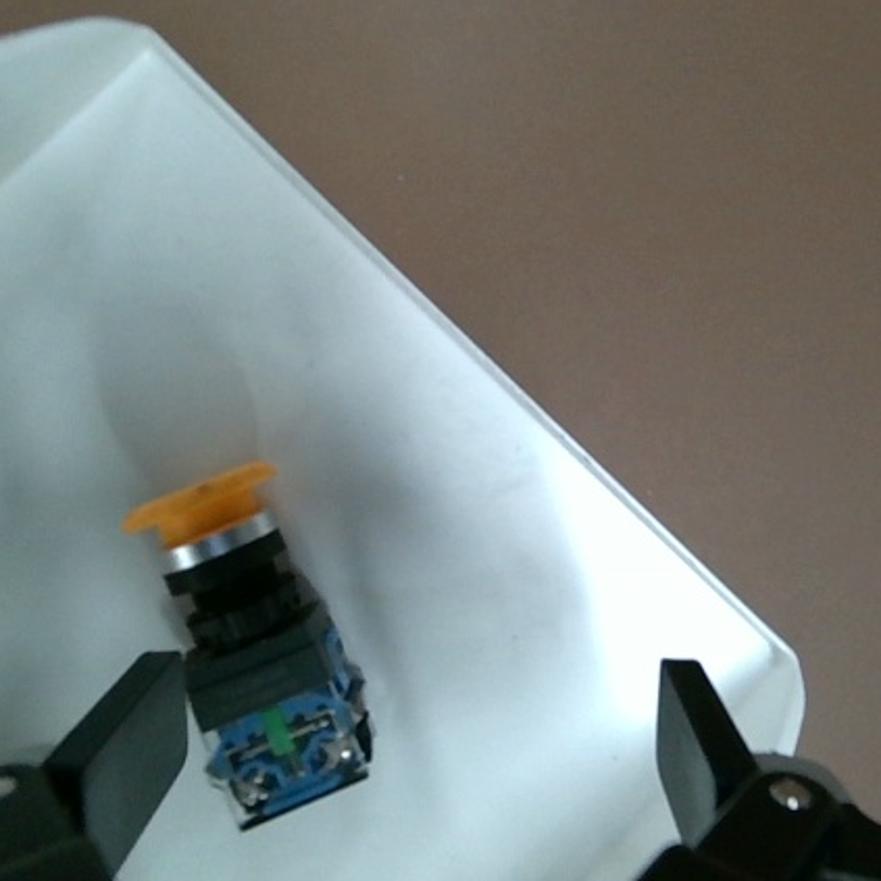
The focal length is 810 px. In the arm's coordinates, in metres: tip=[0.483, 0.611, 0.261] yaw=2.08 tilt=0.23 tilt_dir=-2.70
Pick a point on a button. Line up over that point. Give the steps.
Button: pixel (238, 652)
Where the gripper would land: (438, 625)
Error right in the image ≈ -0.047 m
Error up in the image ≈ -0.001 m
Image right, in the arm's axes = (cos(yaw), sin(yaw)) = (cos(2.08), sin(2.08)) = (-0.487, 0.873)
Image up, in the arm's axes = (-sin(yaw), cos(yaw)) = (-0.873, -0.487)
Move = error right * image right + error up * image up = -0.047 * (-0.487, 0.873) + (-0.001) * (-0.873, -0.487) = (0.024, -0.041) m
Goal = tip + move = (0.483, 0.611) + (0.024, -0.041) = (0.507, 0.570) m
Distance to move = sqrt(0.024^2 + (-0.041)^2) = 0.048 m
Lined up before moving (within 0.02 m)? 0.048 >= 0.02, so no
